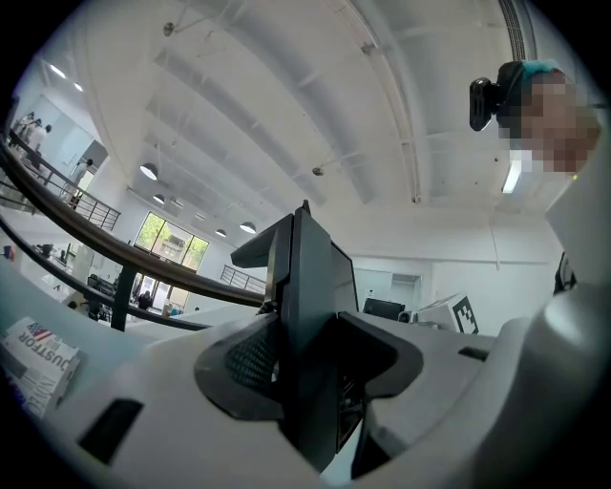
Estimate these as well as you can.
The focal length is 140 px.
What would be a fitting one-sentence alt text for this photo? A fisheye view from a gripper holding a dark, flat object in a bright, white, high-ceilinged room.
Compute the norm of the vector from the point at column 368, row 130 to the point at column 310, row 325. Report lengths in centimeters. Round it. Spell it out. two hundred ninety-six centimetres
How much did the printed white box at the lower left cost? Can't tell from the photo.
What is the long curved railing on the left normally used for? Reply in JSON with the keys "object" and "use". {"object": "railing", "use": "keeping people from falling off a raised edge"}
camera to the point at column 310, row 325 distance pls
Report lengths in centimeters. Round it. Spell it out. eight centimetres
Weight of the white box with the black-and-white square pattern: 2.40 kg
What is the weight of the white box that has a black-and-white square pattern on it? 2.40 kg
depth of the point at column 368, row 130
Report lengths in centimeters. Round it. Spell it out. one hundred ninety-nine centimetres
